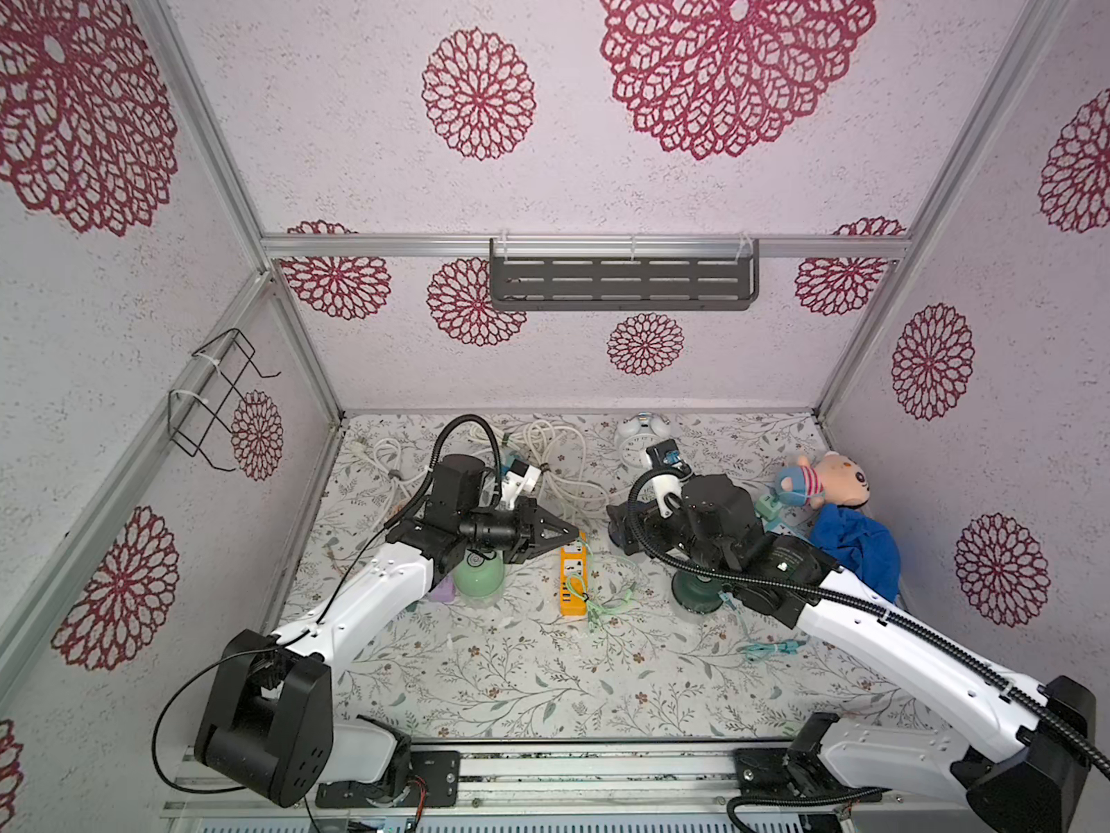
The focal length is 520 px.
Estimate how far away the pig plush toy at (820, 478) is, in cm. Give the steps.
Edges: (774, 478), (867, 478)
True span ≈ 17.4 cm
Span in the image = 867 - 774 = 93 px
Depth = focal length × true span / span in the image = 520 × 17.4 / 93 = 97.3 cm
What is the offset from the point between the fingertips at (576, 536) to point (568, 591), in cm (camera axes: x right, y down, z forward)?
-0.9, 11.8, 14.2
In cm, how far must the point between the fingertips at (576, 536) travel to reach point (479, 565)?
19.7
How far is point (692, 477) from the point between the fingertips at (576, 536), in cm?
21.5
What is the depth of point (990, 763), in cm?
45.9
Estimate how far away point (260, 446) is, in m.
0.981
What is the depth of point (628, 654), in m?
0.876
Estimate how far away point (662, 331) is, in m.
1.126
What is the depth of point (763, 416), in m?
1.243
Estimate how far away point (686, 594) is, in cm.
85.0
